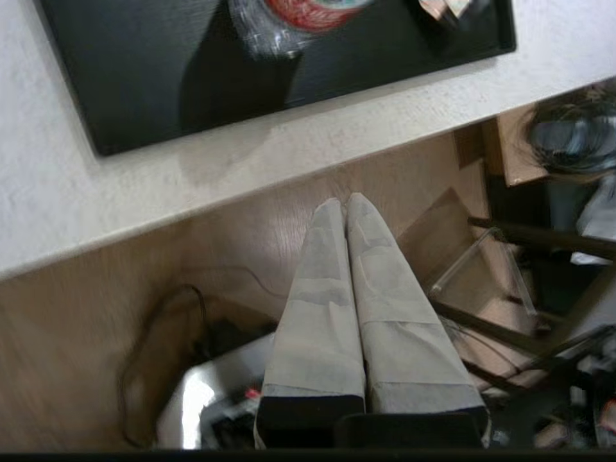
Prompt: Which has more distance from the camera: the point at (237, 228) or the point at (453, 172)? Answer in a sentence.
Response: It would be the point at (453, 172).

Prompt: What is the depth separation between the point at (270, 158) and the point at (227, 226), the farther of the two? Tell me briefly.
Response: About 79.8 cm.

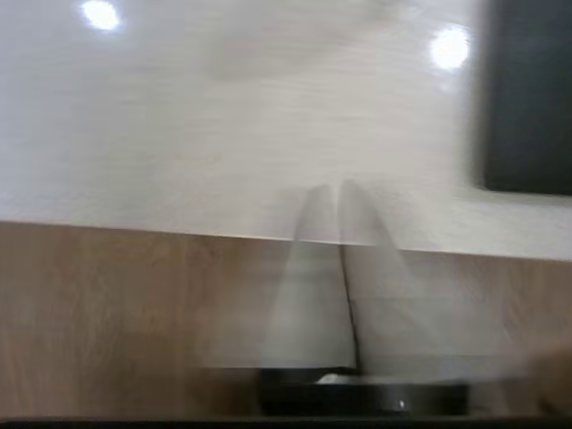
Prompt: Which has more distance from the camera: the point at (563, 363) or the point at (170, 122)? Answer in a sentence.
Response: It would be the point at (563, 363).

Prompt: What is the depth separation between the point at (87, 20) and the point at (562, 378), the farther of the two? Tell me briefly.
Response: About 87.0 cm.

